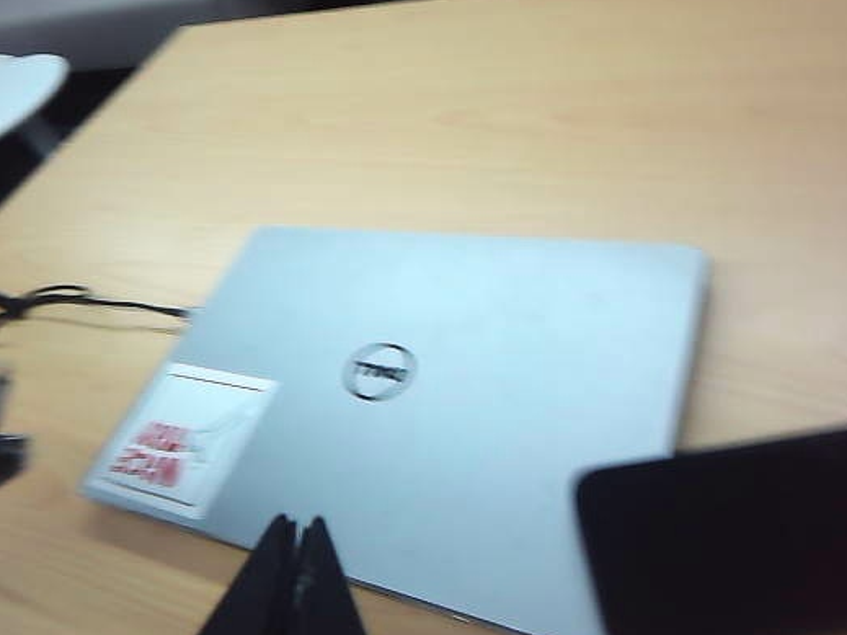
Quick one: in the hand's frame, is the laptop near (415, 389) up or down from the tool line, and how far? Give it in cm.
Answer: In the gripper's frame, the vertical correction needed to align with the laptop near (415, 389) is 19.7 centimetres down.
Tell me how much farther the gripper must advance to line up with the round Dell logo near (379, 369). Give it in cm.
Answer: Approx. 27.5 centimetres.
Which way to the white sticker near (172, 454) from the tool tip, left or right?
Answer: That's left.
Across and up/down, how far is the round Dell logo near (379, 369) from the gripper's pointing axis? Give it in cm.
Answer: The in-plane displacement from the gripper axis to the round Dell logo near (379, 369) amounts to 0.8 centimetres right and 20.0 centimetres down.
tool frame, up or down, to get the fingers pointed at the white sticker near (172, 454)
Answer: For pointing at the white sticker near (172, 454), the required vertical shift in the gripper's frame is down.
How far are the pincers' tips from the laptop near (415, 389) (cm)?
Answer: It's 32.4 centimetres.
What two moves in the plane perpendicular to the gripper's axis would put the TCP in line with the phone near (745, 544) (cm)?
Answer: The sideways and vertical offset from the gripper's axis to the phone near (745, 544) is 15.7 centimetres right and 17.3 centimetres down.
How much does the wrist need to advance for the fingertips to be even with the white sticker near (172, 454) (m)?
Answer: Approx. 0.252 metres.
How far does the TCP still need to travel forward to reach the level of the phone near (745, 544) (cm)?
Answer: Estimated 13.7 centimetres.
